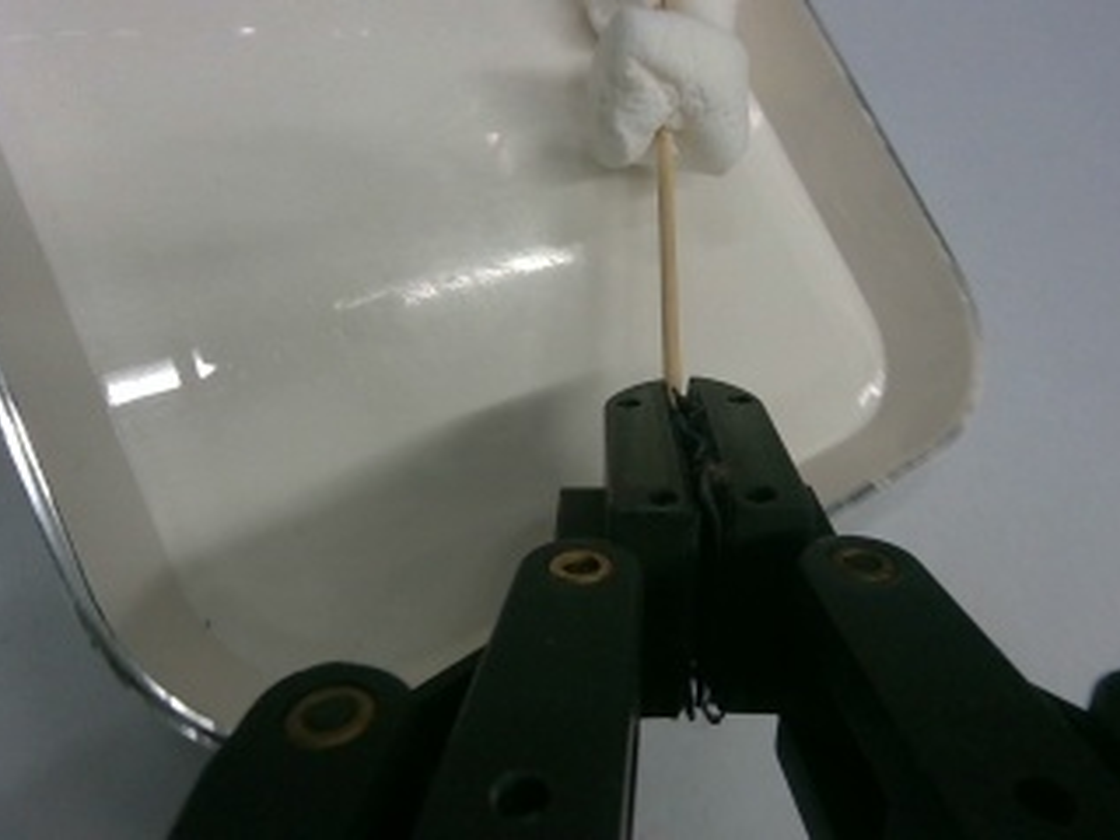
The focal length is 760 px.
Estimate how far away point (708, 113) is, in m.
0.13
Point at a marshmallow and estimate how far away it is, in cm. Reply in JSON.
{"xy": [670, 71], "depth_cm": 12.8}
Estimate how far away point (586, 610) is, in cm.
6.8
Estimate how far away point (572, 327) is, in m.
0.13
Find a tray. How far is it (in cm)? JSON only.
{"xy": [299, 250], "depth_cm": 11.4}
